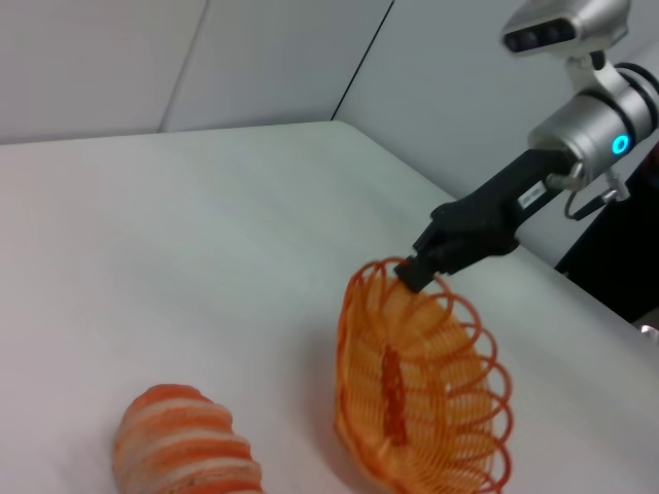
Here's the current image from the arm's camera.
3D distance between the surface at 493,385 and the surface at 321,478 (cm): 22
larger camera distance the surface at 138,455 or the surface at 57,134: surface at 57,134
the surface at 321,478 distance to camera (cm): 36
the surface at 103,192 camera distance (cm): 49
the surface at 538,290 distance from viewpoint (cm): 75
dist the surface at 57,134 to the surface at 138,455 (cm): 34
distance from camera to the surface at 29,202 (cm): 44
